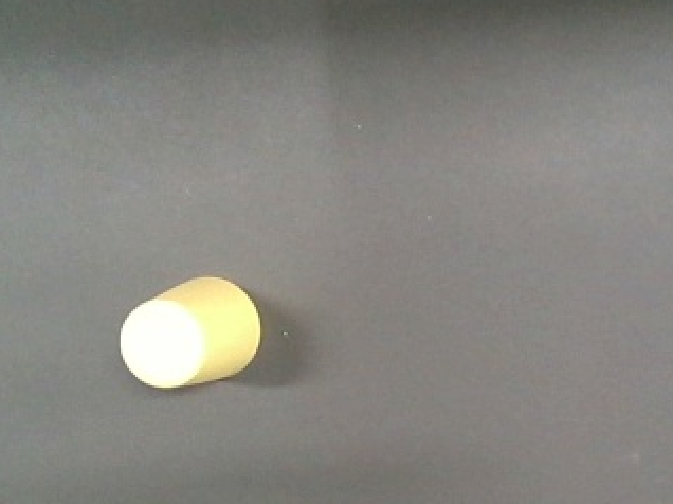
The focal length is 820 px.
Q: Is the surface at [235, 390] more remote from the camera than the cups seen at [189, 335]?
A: Yes.
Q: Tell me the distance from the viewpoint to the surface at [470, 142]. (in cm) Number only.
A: 57.3
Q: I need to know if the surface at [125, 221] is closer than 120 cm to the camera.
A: Yes.
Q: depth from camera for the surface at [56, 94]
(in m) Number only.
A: 0.636
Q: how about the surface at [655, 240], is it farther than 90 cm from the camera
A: No.
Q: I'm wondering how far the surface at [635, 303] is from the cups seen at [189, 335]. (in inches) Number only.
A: 11.9
